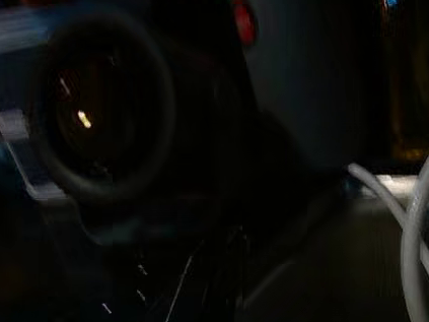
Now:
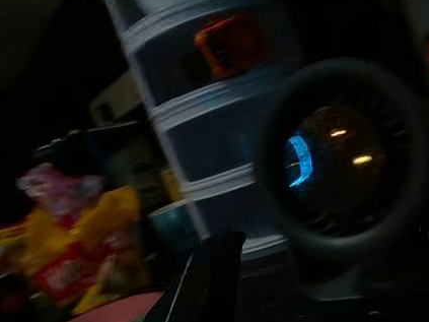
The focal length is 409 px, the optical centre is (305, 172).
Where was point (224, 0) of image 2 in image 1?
out of view
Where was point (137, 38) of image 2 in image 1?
out of view
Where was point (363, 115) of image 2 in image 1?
[130, 69]
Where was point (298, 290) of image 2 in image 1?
[85, 232]
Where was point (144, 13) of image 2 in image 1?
out of view
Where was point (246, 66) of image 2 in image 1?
out of view
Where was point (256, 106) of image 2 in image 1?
hidden
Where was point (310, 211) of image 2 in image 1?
[81, 157]
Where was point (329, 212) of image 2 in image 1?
[98, 160]
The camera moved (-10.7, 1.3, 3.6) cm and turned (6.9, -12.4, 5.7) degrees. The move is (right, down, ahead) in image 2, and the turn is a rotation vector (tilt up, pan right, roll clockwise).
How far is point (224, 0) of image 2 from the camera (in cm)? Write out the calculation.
Match in image 1: out of view, so can't triangulate
Depth ≈ 48.4 cm
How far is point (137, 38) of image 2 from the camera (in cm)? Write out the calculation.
Match in image 1: out of view, so can't triangulate
Depth ≈ 51.1 cm
